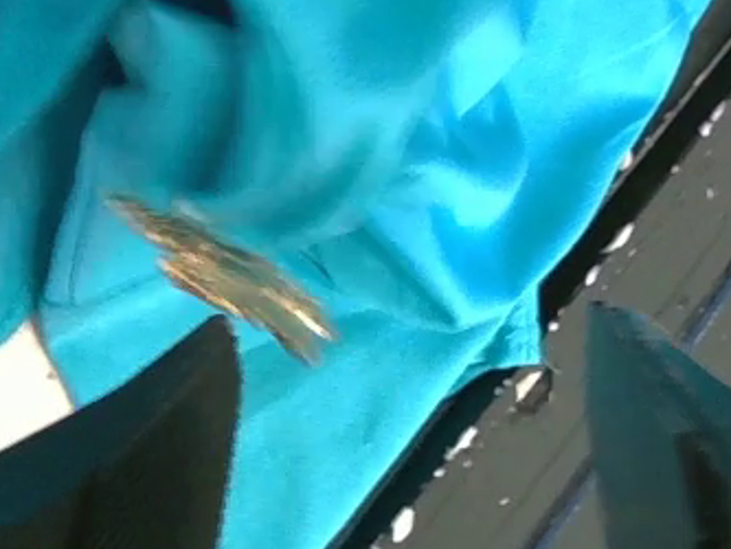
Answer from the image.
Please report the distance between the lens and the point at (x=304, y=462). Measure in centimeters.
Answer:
27.1
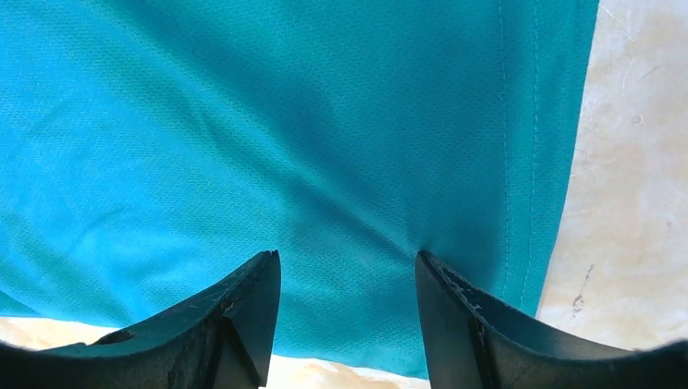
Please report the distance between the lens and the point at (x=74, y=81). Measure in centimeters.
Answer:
14.6
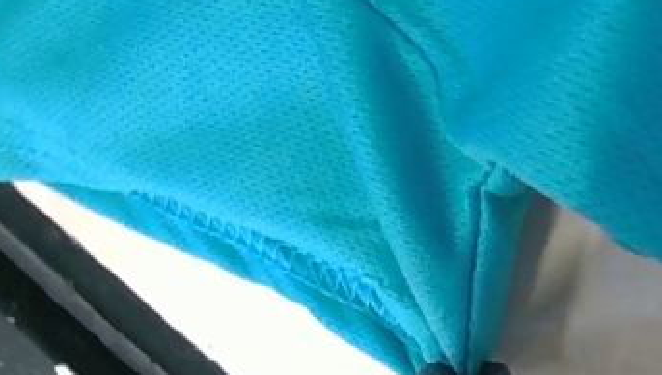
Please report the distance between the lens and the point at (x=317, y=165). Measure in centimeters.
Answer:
15.1
